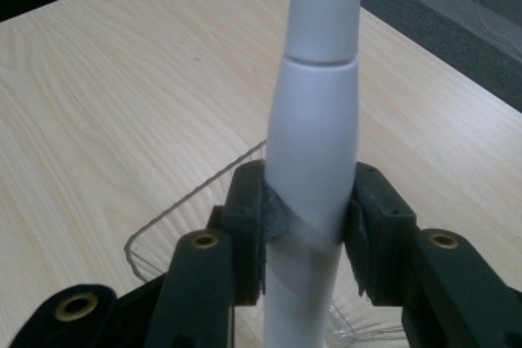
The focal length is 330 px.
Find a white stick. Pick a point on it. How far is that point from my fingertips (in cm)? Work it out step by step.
Where the fingertips would meet: pixel (298, 184), depth ≈ 11.2 cm
White stick: pixel (310, 165), depth ≈ 8.2 cm
Forward = object depth − fingertip depth = 8.2 − 11.2 = -3.0 cm
Right of the fingertips ≈ 0.1 cm
Down from the fingertips ≈ -0.6 cm
Straight-line distance = √(forward² + right² + down²) = √((-3.0)² + 0.1² + (-0.6)²) = 3.1 cm
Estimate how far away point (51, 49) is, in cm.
34.7
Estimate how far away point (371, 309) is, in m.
0.233
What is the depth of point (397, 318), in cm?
23.1
